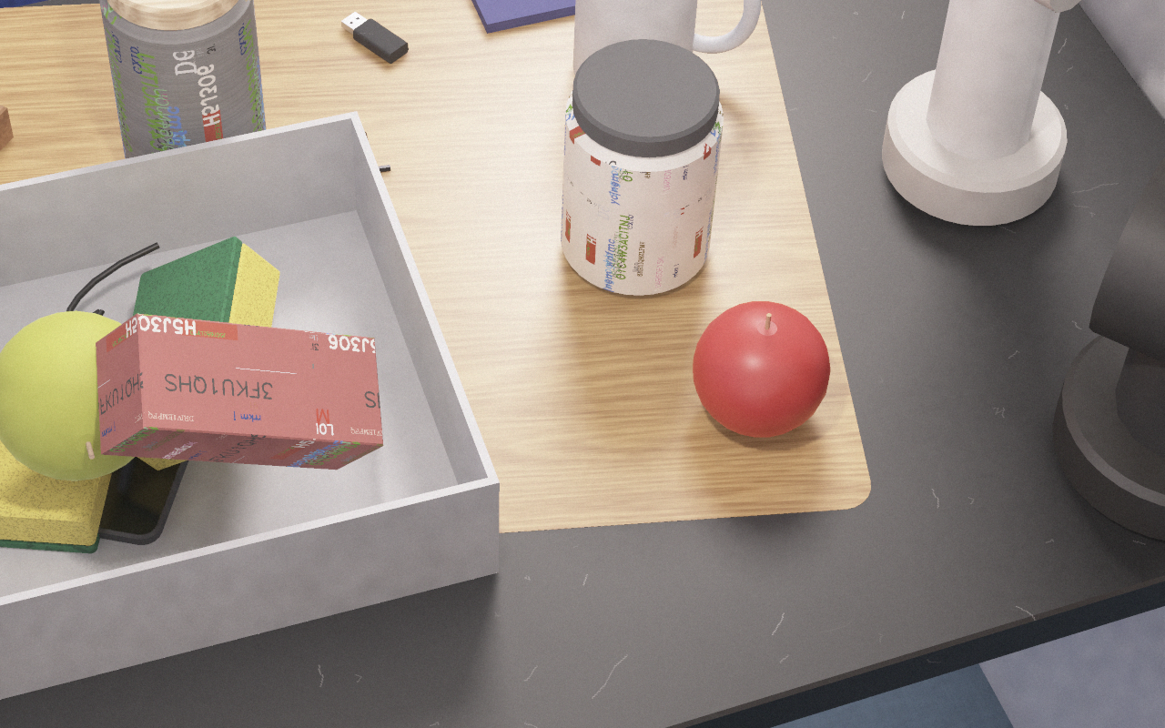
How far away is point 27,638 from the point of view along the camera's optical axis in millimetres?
1108

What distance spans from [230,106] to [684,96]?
9.64 inches

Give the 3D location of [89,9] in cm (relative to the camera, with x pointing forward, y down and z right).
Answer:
(144.4, -21.3, -29.7)

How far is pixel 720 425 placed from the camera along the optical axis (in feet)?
4.125

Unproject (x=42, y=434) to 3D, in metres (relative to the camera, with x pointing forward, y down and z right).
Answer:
(1.117, 0.033, -0.251)

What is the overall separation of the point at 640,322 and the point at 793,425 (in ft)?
0.391

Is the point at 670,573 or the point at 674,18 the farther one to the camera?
the point at 674,18

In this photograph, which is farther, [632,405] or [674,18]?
[674,18]

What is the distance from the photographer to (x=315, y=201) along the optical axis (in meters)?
1.326

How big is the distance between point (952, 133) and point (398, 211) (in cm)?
31.2

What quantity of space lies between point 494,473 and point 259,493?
0.475 feet

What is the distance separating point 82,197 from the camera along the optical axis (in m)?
1.267

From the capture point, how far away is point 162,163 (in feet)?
4.156

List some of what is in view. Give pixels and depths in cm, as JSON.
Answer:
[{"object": "plug", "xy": [375, 37], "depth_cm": 142.4}]

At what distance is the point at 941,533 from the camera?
121.8 cm

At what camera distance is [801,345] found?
121.4 centimetres

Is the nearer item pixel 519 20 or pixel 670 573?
pixel 670 573

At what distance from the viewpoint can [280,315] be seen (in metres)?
1.291
